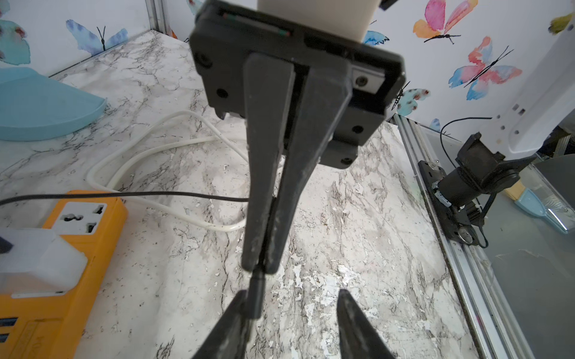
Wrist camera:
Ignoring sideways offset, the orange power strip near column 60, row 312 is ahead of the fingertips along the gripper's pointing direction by 3.6cm.
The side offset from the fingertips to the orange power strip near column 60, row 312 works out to 18.1cm left.
